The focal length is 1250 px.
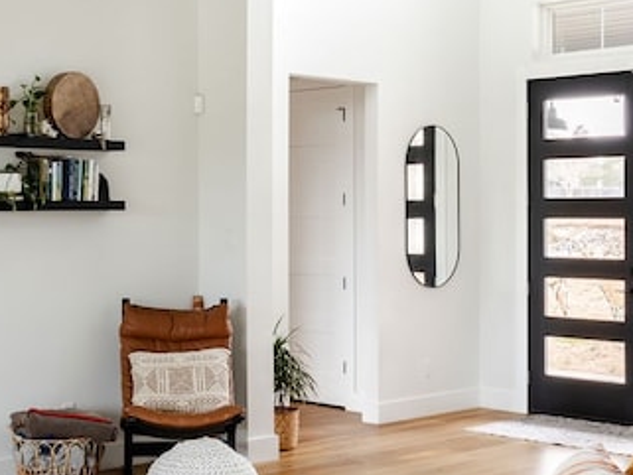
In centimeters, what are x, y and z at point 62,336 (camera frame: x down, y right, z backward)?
(51, -132, -646)

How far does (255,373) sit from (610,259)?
267 cm

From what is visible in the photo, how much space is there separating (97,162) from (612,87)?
3519 mm

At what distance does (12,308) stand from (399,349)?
9.92ft

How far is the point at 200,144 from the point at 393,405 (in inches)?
93.1

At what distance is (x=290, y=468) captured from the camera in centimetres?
682

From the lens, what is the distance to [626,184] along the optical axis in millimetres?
8168

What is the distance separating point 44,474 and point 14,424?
1.08ft

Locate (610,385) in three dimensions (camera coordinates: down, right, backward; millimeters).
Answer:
(961, 1906, -8256)

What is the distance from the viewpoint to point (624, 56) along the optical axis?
321 inches

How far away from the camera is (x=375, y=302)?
829cm

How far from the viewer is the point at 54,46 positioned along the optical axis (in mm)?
6386

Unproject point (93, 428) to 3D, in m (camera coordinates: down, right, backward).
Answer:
(0.94, -1.09, -6.11)

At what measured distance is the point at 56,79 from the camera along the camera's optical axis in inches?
246

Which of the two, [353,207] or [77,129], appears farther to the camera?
[353,207]

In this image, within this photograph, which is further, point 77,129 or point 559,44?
point 559,44

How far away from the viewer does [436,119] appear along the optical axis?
28.3 ft

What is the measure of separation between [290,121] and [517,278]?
1.97 meters

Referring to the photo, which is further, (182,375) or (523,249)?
(523,249)

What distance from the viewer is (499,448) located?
7.44 metres

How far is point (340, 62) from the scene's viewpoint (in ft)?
26.2
